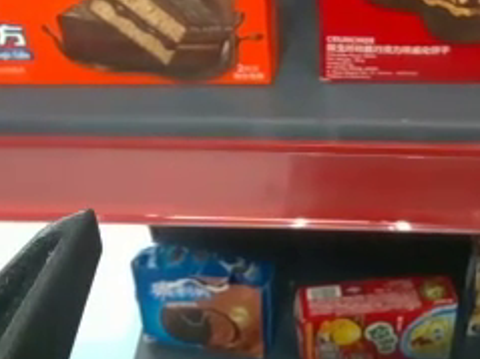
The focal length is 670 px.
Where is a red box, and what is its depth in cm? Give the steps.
Position in the image: (376, 321)
Edge pixels: (298, 326), (454, 318)
Apparent size = √((454 - 298)² + (326 - 318)²) = 156 px
Physical size ≈ 13.7 cm
Distance = focal length · physical size / apparent size = 670 · 13.7 / 156 = 58.8 cm
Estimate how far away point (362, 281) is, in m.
0.59
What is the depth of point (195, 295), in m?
0.59
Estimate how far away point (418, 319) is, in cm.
58.3
